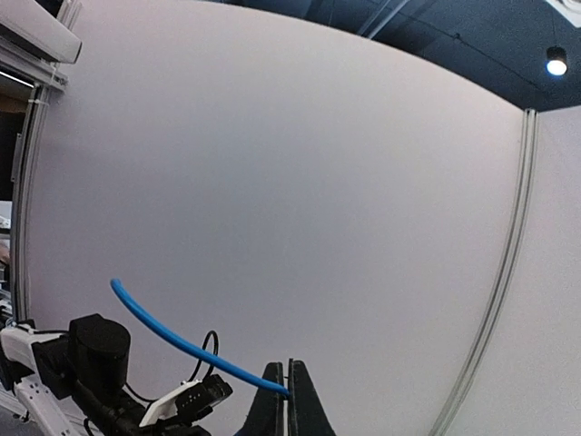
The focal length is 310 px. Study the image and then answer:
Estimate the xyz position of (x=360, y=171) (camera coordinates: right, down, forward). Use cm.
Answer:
(13.8, -7.9, 54.2)

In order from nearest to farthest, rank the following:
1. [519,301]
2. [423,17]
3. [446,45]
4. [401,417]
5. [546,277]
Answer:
[546,277] < [519,301] < [401,417] < [423,17] < [446,45]

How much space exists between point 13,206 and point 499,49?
443.1 centimetres

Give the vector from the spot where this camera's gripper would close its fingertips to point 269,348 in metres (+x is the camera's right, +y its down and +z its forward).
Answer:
(-0.028, 0.198, 0.461)

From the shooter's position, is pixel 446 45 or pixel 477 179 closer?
pixel 477 179

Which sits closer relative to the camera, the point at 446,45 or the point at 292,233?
the point at 292,233

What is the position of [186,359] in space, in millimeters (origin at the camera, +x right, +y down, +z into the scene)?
(-184, 274, 536)

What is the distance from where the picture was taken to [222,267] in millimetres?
527

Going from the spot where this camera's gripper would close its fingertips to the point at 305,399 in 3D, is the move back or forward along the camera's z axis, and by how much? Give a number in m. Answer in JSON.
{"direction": "back", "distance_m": 0.024}

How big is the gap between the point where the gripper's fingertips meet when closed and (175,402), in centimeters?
22.0

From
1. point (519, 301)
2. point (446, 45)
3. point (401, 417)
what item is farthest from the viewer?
point (446, 45)

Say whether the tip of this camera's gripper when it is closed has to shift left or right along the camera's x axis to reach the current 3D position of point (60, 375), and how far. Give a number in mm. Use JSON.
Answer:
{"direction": "left", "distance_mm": 250}

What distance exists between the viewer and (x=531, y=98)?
3431 mm

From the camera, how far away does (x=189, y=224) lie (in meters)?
0.512

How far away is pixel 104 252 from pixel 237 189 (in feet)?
0.877

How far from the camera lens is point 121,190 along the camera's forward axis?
0.489 m

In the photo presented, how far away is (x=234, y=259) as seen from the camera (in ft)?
1.734

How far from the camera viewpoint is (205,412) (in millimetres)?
248

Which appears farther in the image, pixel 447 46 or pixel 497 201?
pixel 447 46

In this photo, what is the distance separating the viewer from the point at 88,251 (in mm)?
491

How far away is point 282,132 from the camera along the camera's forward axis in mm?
516

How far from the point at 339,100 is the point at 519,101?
185.47 inches

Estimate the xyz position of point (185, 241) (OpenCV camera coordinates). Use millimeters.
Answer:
(-166, 43, 514)

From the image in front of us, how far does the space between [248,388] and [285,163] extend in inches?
17.36

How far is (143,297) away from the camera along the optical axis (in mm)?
514

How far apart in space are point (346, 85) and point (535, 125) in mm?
500

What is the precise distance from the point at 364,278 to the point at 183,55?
1.701 ft
